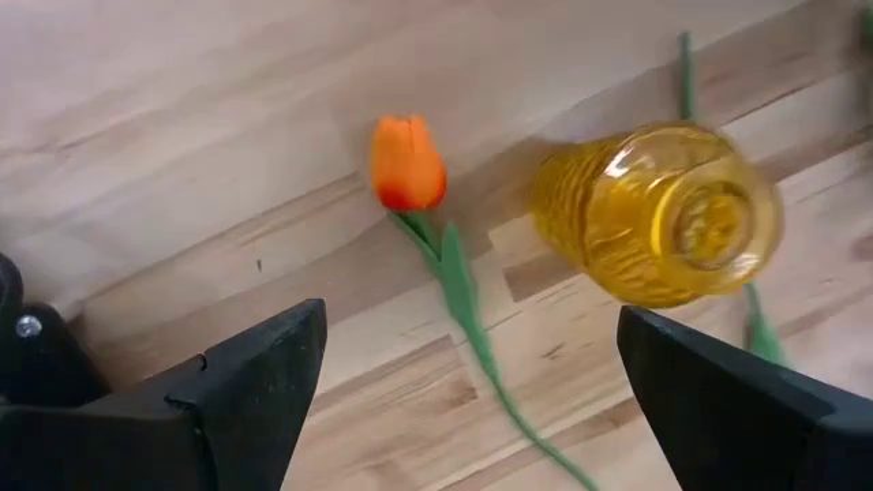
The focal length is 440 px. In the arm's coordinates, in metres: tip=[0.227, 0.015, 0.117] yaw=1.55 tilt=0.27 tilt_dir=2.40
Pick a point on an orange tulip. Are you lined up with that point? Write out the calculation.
Orange tulip: at (407, 162)
Going straight down, the gripper lands at: (416, 250)
Offset right in the picture ≈ -0.009 m
Offset up in the picture ≈ 0.043 m
Picture right, in the arm's axes = (cos(yaw), sin(yaw)) = (cos(1.55), sin(1.55)) = (0.021, 1.000)
Picture up, in the arm's axes = (-sin(yaw), cos(yaw)) = (-1.000, 0.021)
Move = offset right * picture right + offset up * picture up = -0.009 * (0.021, 1.000) + 0.043 * (-1.000, 0.021) = (-0.043, -0.008) m
Target = tip + move = (0.227, 0.015) + (-0.043, -0.008) = (0.184, 0.007) m
Distance to move = sqrt((-0.043)^2 + (-0.008)^2) = 0.044 m
Lined up (within 0.02 m)? 0.044 >= 0.02, so no
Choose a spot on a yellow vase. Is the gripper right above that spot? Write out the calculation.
Yellow vase: at (659, 212)
Going straight down, the gripper lands at: (416, 250)
Offset right in the picture ≈ 0.068 m
Offset up in the picture ≈ 0.025 m
Picture right, in the arm's axes = (cos(yaw), sin(yaw)) = (cos(1.55), sin(1.55)) = (0.021, 1.000)
Picture up, in the arm's axes = (-sin(yaw), cos(yaw)) = (-1.000, 0.021)
Move = offset right * picture right + offset up * picture up = 0.068 * (0.021, 1.000) + 0.025 * (-1.000, 0.021) = (-0.024, 0.069) m
Target = tip + move = (0.227, 0.015) + (-0.024, 0.069) = (0.203, 0.084) m
Distance to move = sqrt((-0.024)^2 + 0.069^2) = 0.073 m
Lined up (within 0.02 m)? 0.073 >= 0.02, so no
